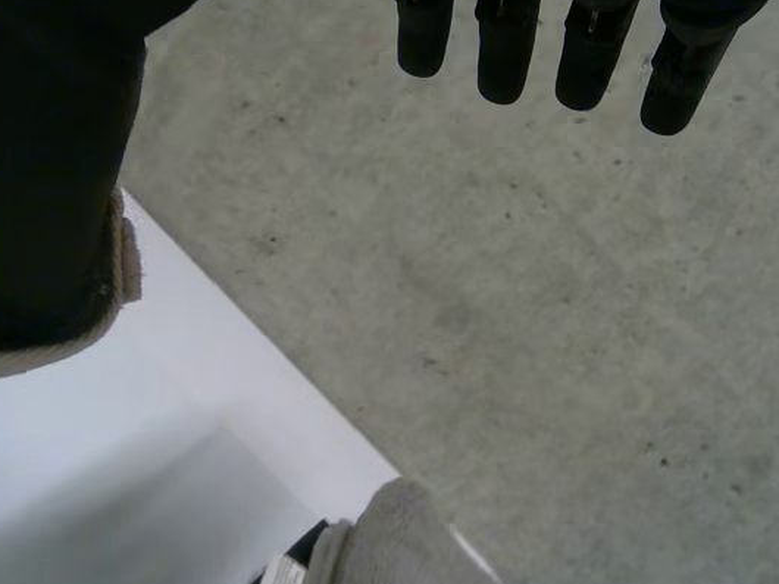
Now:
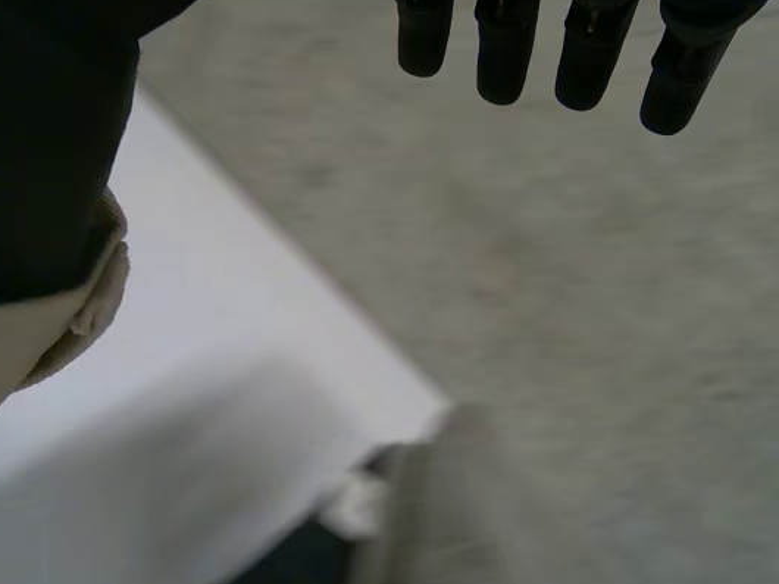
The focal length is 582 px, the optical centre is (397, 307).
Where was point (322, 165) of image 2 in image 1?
[275, 234]
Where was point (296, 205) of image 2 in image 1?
[248, 271]
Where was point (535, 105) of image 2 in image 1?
[480, 184]
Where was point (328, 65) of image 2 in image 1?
[284, 139]
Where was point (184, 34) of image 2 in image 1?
[144, 104]
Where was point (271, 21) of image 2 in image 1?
[229, 96]
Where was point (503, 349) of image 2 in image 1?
[450, 417]
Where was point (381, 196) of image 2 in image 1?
[332, 265]
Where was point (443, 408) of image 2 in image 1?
[390, 475]
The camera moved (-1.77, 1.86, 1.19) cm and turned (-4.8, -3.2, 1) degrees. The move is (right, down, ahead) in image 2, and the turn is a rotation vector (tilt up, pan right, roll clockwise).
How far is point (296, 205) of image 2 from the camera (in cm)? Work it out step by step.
In image 1: (248, 271)
Lens distortion: small
With the camera's turn undone = (248, 271) rotated by (4.8, 3.2, -1) degrees = (280, 225)
Disparity in y = 225 - 205 = 20 px
Pixels from centre = 225 - 307 = -82 px
Depth = (focal length · move down - pixels from centre · move ahead) / disparity = (582 · 1.86 - (-82) · 1.19) / 20 = (1082.52 - (-97.58)) / 20 = 1180.1 / 20 = 59.0 cm
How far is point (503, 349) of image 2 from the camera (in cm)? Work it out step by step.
In image 1: (450, 417)
Lens distortion: small
With the camera's turn undone = (450, 417) rotated by (4.8, 3.2, -1) degrees = (484, 367)
Disparity in x = 484 - 503 = -19 px
Pixels from centre = 484 - 397 = 87 px
Depth = (focal length · move right - pixels from centre · move ahead) / disparity = (582 · (-1.77) - 87 · 1.19) / (-19) = (-1030.14 - 103.53) / (-19) = -1133.67 / (-19) = 59.7 cm
